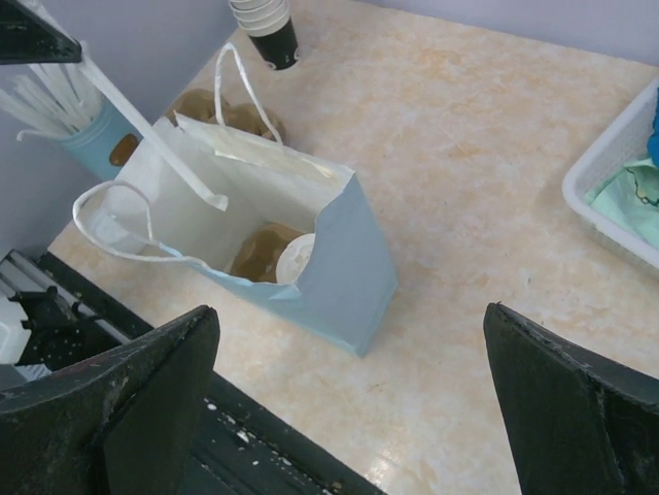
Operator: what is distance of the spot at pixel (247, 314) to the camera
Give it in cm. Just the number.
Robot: 63.7
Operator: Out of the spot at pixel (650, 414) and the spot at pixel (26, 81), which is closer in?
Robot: spot at pixel (650, 414)
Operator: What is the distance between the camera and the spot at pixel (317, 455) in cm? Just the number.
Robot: 52.9
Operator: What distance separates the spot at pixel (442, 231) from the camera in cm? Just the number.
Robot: 60.8
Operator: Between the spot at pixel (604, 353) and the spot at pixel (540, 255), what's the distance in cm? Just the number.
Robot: 13.9
